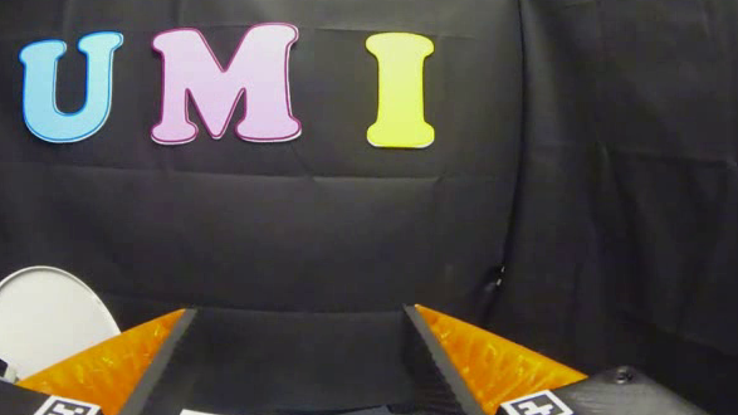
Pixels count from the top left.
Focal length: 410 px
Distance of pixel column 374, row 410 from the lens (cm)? About 113 centimeters.
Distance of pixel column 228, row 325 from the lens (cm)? About 93 centimeters.
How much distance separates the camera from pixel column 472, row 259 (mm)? About 1030 millimeters.
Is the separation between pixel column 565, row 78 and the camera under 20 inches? No.
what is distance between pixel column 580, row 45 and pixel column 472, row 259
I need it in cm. About 65 centimeters.
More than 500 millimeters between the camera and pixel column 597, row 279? Yes.
